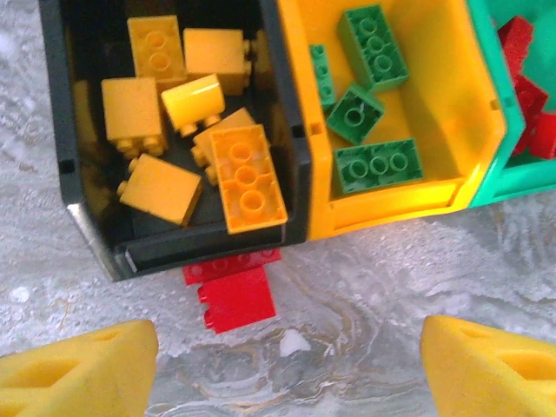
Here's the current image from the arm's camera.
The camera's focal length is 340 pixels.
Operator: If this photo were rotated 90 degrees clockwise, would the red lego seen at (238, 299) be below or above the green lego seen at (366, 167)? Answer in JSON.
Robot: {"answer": "above"}
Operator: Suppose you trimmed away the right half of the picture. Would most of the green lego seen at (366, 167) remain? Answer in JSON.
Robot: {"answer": "no"}
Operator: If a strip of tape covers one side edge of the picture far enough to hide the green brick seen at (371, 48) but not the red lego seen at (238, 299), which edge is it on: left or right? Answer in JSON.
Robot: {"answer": "right"}
